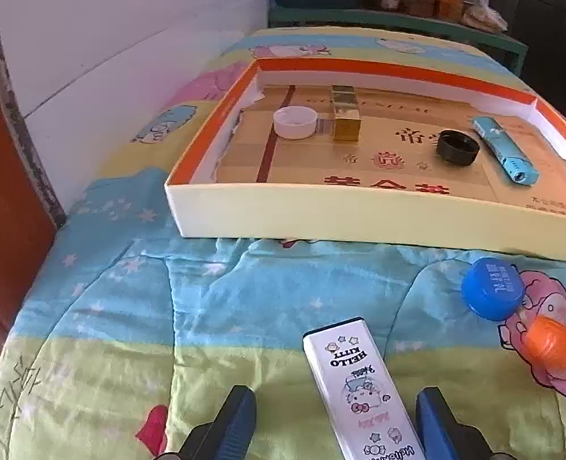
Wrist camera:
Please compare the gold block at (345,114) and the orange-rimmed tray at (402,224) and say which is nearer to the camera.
The orange-rimmed tray.

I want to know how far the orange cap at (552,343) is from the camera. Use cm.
10.6 centimetres.

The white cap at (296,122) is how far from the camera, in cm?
23.9 centimetres.

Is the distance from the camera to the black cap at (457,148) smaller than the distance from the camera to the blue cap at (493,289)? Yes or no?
No.

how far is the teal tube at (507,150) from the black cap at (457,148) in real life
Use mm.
40 millimetres.

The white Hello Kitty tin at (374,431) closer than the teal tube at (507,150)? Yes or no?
Yes.

